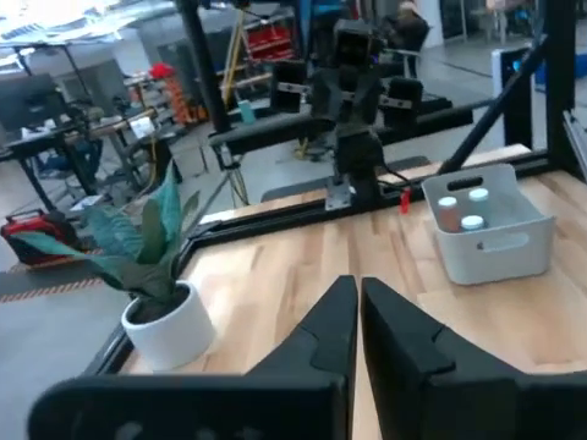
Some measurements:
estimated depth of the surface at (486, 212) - 0.6 m.
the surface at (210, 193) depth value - 3.8 m.
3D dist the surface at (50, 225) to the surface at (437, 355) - 4.0 m.
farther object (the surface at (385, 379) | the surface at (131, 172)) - The surface at (131, 172).
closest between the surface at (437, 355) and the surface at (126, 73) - The surface at (437, 355).
